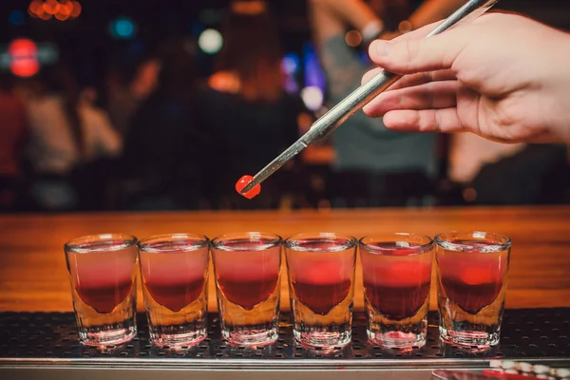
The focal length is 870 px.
From where the picture was taken, the shot glass located at <471, 286> is about 55 cm away.
The nearer to the camera, of pixel <447, 93> and pixel <480, 40>, is pixel <480, 40>.
From the viewpoint of this photo, pixel <550, 113> is 57 cm away.
In this image, the depth of pixel <302, 270> is roughly 55 cm.
